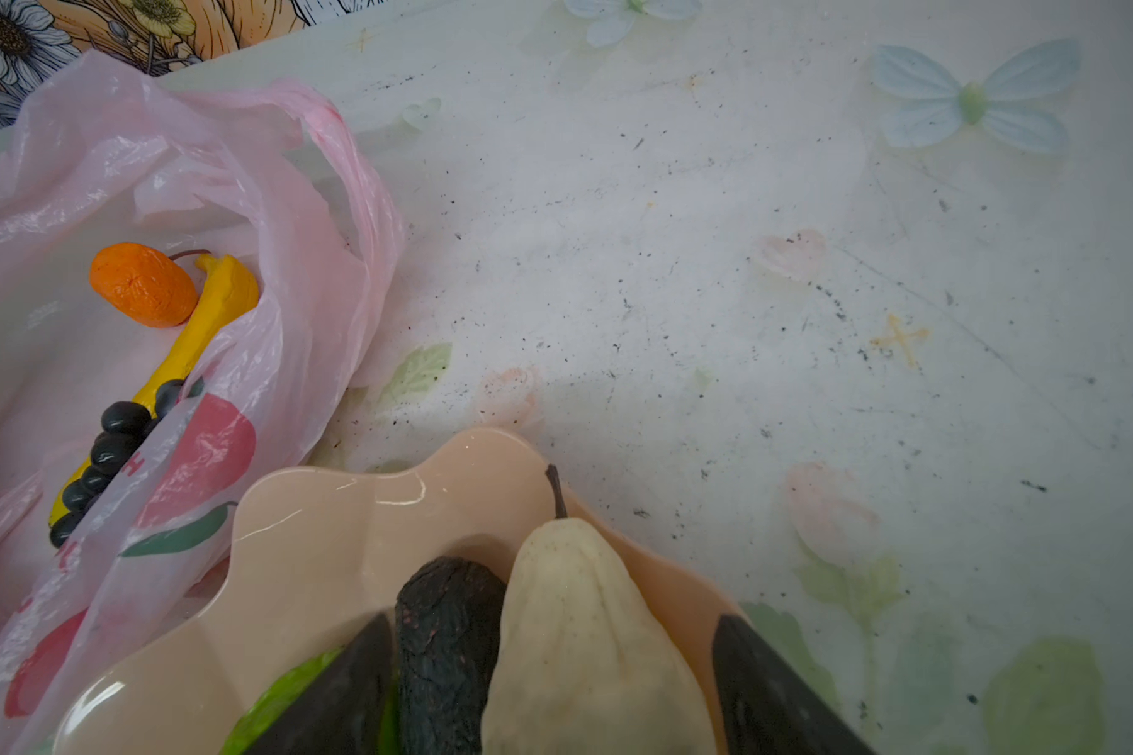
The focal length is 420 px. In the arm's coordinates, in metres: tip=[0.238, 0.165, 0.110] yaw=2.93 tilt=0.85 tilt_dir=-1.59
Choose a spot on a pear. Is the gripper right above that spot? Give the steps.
Pear: at (590, 660)
Where the gripper would land: (569, 628)
Gap right in the image ≈ 0.007 m
Gap up in the image ≈ -0.007 m
Image right, in the arm's axes = (cos(yaw), sin(yaw)) = (cos(2.93), sin(2.93)) = (-0.978, 0.210)
Image up, in the arm's axes = (-sin(yaw), cos(yaw)) = (-0.210, -0.978)
Move = gap right · image right + gap up · image up = 0.007 · (-0.978, 0.210) + (-0.007) · (-0.210, -0.978) = (-0.005, 0.008) m
Target = tip + move = (0.238, 0.165) + (-0.005, 0.008) = (0.233, 0.173) m
Length of the move = √((-0.005)² + 0.008²) = 0.009 m
Lined up (within 0.02 m)? 0.009 < 0.02, so yes
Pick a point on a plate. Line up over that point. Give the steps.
Plate: at (328, 543)
Where the gripper would land: (569, 628)
Gap right in the image ≈ -0.111 m
Gap up in the image ≈ 0.025 m
Image right, in the arm's axes = (cos(yaw), sin(yaw)) = (cos(2.93), sin(2.93)) = (-0.978, 0.210)
Image up, in the arm's axes = (-sin(yaw), cos(yaw)) = (-0.210, -0.978)
Move = gap right · image right + gap up · image up = -0.111 · (-0.978, 0.210) + 0.025 · (-0.210, -0.978) = (0.103, -0.048) m
Target = tip + move = (0.238, 0.165) + (0.103, -0.048) = (0.341, 0.117) m
Length of the move = √(0.103² + (-0.048)²) = 0.114 m
Lined up before moving (within 0.02 m)? 0.114 ≥ 0.02, so no
